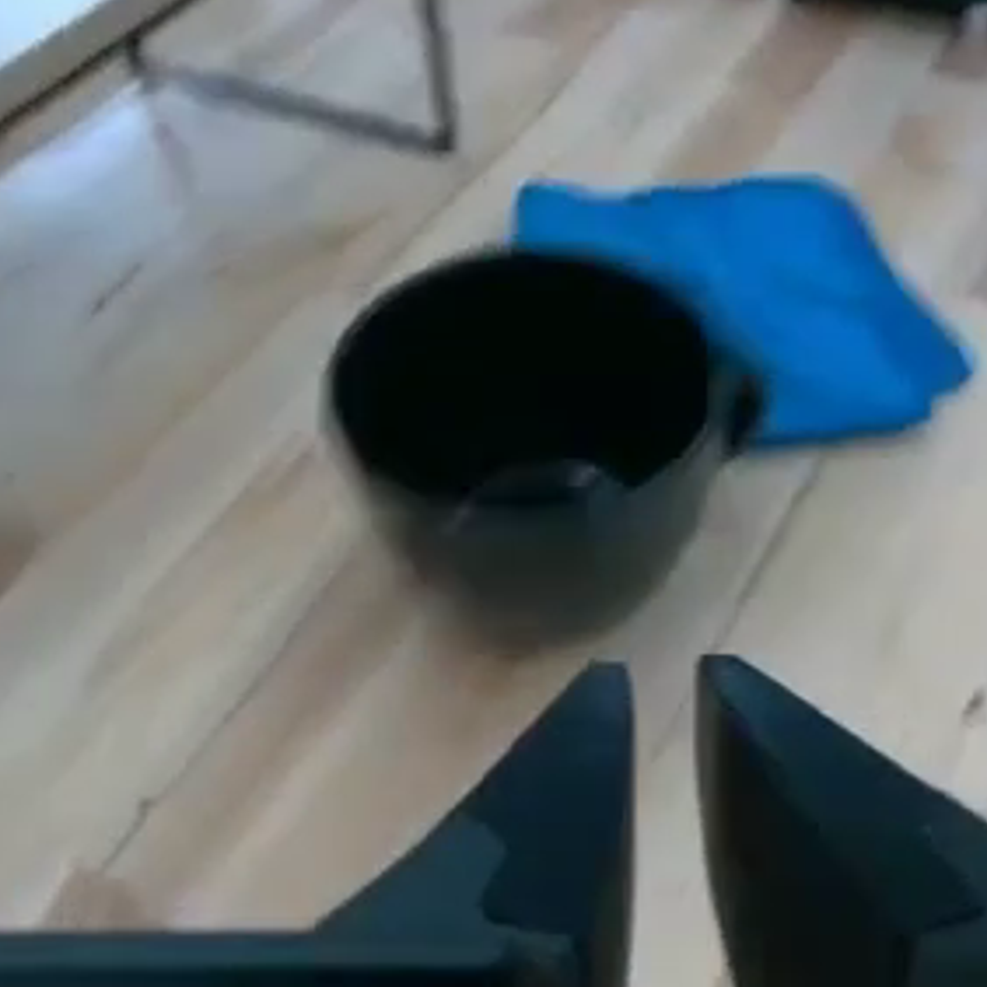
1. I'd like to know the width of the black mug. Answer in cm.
Close to 11.1 centimeters.
